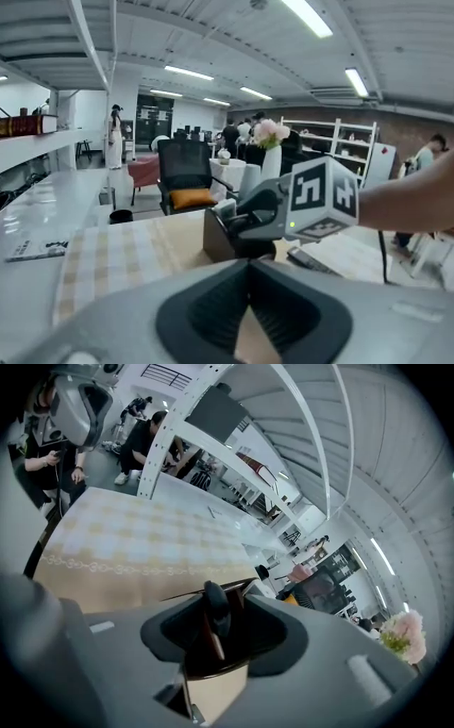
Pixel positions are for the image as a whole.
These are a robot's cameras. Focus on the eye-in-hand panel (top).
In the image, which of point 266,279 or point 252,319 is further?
point 252,319

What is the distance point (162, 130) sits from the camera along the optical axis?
5.09 meters

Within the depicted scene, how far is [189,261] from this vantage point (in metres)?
0.35

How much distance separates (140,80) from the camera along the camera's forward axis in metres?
4.37

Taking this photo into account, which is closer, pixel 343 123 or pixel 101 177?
pixel 101 177

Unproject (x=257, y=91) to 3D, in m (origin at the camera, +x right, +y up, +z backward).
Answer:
(0.910, 2.785, -4.499)

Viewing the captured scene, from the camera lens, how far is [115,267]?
0.29 meters

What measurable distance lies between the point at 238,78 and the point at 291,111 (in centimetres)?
206.1

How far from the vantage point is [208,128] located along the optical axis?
17.935ft

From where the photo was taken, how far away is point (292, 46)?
2211 mm

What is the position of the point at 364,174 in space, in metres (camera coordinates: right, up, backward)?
(3.303, 0.168, -3.091)

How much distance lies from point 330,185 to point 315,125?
5.05m

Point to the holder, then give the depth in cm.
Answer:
(220, 238), 31.6 cm

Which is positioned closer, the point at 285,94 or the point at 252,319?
the point at 252,319

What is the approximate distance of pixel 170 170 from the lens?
134.7 centimetres

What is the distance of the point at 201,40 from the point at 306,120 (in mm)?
3627

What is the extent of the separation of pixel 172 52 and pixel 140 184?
3.07m

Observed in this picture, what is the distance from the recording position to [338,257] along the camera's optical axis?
376mm
